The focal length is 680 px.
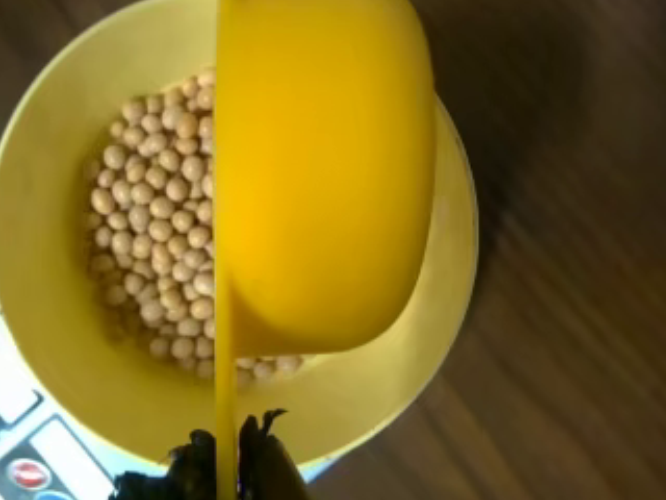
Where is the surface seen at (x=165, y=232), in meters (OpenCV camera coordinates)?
(-0.049, -0.005, 0.192)

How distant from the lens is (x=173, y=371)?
0.641 feet

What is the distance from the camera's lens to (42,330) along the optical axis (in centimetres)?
16.6

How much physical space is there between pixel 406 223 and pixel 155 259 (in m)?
0.114

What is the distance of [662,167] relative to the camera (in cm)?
26.0

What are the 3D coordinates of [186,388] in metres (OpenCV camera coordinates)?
(-0.043, 0.041, 0.194)

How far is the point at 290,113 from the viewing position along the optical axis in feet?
0.296

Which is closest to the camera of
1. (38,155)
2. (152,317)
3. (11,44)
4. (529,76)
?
(38,155)

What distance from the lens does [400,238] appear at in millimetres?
98

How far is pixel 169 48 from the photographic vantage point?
0.174 m

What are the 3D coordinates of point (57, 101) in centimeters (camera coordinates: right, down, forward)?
(-7.0, -3.8, 16.2)

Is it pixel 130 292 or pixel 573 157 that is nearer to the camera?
pixel 130 292

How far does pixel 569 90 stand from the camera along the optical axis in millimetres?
254

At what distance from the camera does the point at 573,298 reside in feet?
0.851

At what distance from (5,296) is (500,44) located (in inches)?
7.36

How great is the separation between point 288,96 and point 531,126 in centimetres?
18.1

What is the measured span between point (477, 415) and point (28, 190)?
0.177 m

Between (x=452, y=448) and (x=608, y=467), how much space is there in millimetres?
56

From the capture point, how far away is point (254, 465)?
81 mm

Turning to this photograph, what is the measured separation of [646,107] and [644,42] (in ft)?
0.073

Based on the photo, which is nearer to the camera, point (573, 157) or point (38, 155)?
point (38, 155)

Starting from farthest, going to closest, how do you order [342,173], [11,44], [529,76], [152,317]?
[529,76], [11,44], [152,317], [342,173]

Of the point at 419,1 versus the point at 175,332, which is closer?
the point at 175,332
